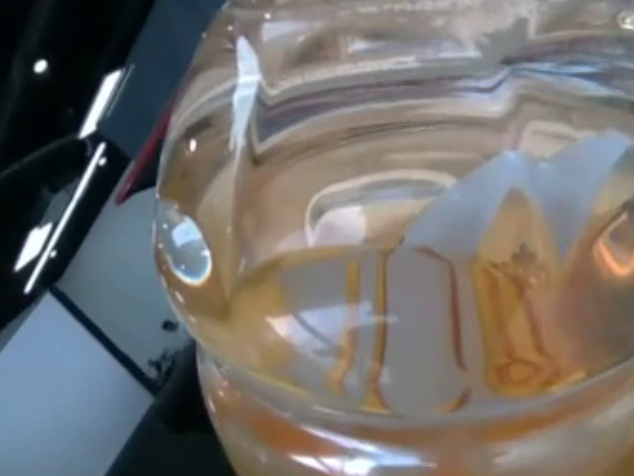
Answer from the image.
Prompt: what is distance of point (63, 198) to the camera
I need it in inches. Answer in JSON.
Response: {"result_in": 219.0}

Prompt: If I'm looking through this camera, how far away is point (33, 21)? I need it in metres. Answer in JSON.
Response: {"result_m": 3.831}

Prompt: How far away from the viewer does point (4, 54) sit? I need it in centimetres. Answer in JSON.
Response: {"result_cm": 381.5}

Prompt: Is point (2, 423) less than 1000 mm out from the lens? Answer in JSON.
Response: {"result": true}

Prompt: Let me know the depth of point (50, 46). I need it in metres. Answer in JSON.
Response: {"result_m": 4.136}

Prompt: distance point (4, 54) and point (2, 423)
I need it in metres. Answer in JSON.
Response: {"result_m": 3.635}

